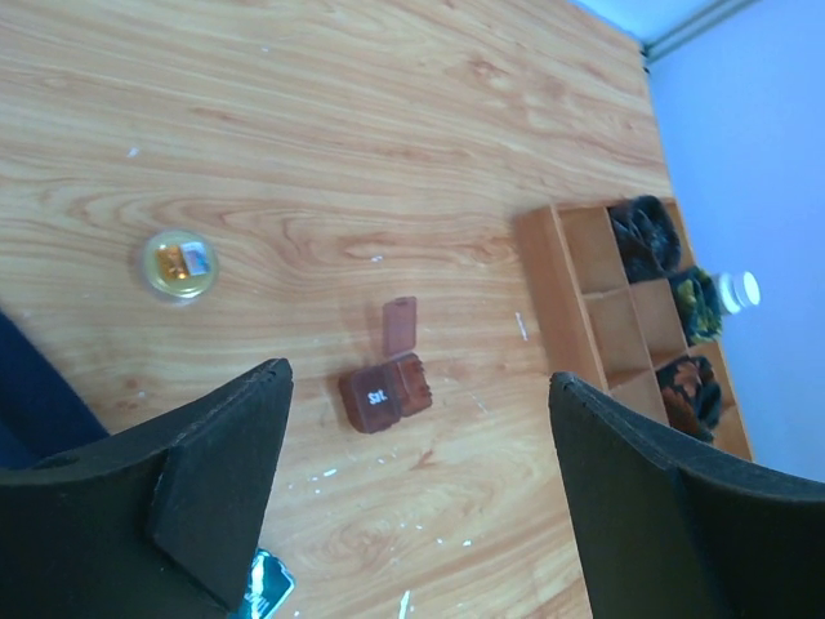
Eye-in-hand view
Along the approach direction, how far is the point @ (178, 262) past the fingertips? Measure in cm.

11

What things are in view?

Wooden table, compartment box with dark bundles, round clear container, small brown box, white cap, black gripper fingers

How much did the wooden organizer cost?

The photo can't show what the wooden organizer cost.

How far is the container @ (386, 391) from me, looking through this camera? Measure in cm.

32

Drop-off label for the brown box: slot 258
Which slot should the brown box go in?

Slot 258

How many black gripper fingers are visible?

Two

